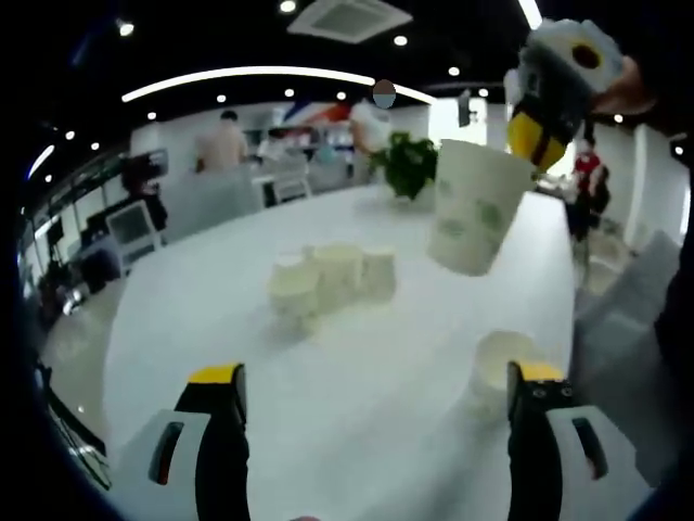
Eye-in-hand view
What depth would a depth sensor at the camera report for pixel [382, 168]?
32.8 inches.
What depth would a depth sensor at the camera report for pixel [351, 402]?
8.6 inches.
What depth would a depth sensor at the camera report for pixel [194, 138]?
118.5 inches.
